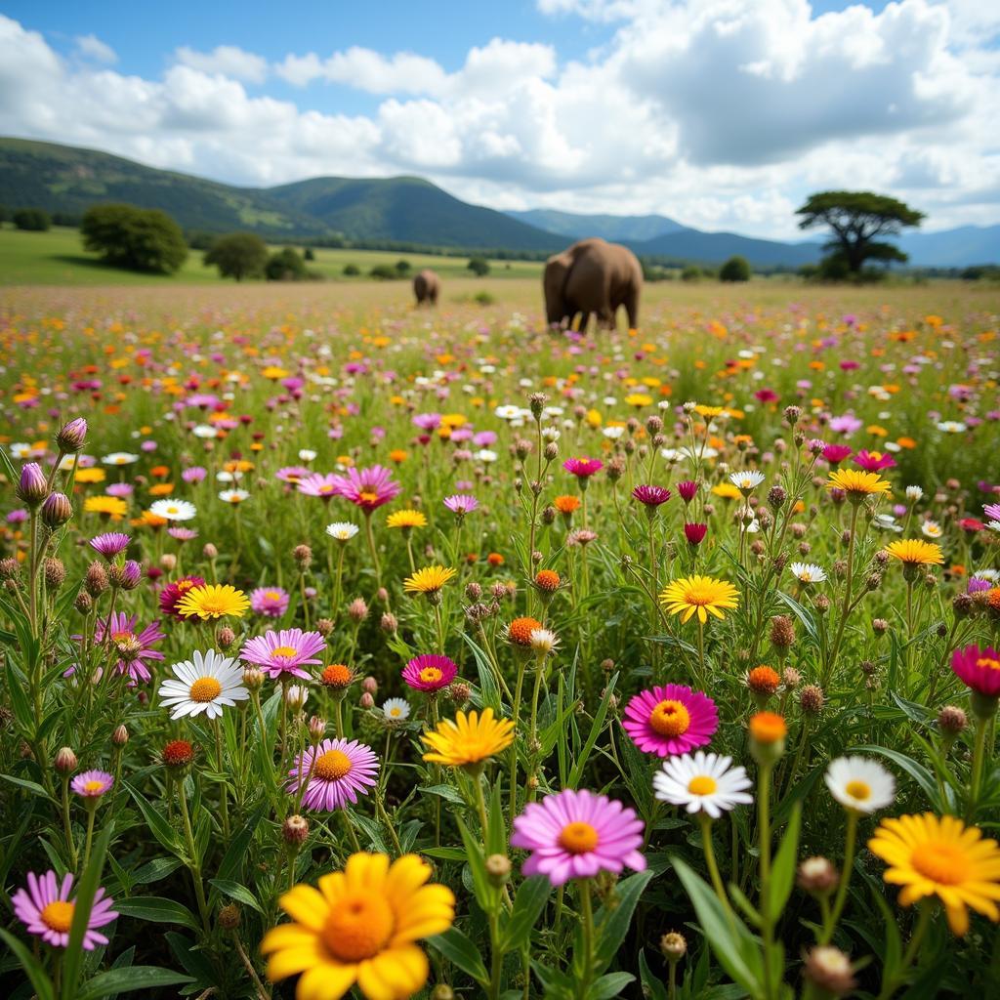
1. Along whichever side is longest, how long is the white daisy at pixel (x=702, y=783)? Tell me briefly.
Approximately 5.4 cm.
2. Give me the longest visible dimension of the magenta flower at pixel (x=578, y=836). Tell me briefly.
I make the magenta flower at pixel (x=578, y=836) about 6.7 cm.
